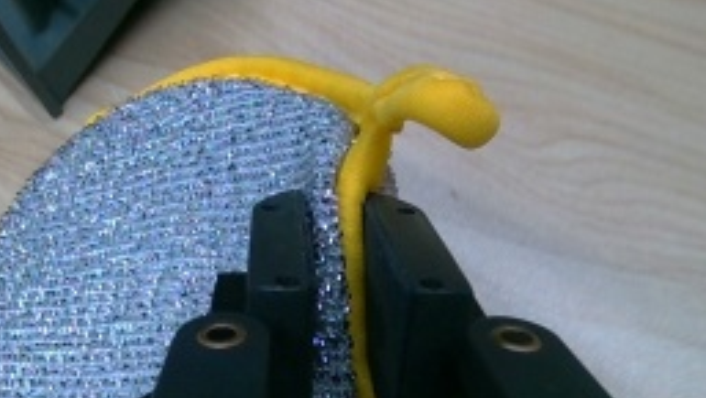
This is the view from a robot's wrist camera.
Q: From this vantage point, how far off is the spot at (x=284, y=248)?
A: roughly 85 mm
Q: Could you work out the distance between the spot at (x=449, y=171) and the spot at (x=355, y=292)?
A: roughly 94 mm
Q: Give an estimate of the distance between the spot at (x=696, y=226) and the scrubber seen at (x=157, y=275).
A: roughly 144 mm
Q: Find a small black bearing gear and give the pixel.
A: The camera can't see the small black bearing gear from here.
